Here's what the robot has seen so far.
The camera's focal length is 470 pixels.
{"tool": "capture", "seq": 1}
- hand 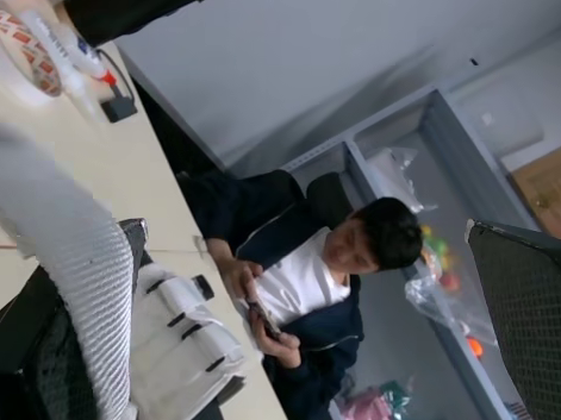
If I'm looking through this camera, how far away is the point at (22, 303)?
It's about 64 millimetres away.
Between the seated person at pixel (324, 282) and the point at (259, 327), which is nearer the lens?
That would be the point at (259, 327).
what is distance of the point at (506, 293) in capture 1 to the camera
90 millimetres, roughly.
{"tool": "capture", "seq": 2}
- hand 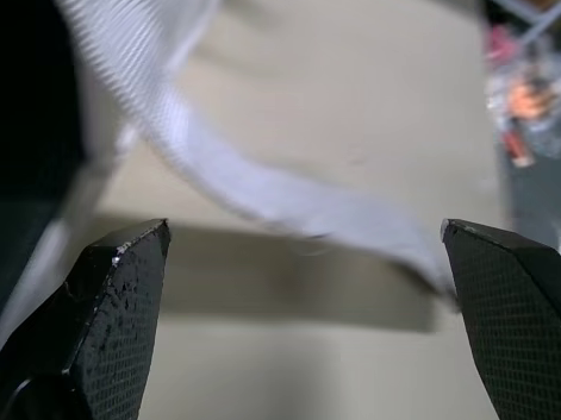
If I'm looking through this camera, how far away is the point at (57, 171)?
I'd estimate 108 millimetres.
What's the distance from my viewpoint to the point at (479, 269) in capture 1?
Somewhere near 103 millimetres.
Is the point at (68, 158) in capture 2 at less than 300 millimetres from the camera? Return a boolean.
true
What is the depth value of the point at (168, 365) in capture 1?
The point at (168, 365) in capture 1 sits about 314 millimetres away.
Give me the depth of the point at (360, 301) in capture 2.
I'd estimate 126 millimetres.
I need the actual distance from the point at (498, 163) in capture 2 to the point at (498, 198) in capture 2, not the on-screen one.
Just about 18 millimetres.
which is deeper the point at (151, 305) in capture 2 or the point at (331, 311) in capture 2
The more distant is the point at (331, 311) in capture 2.
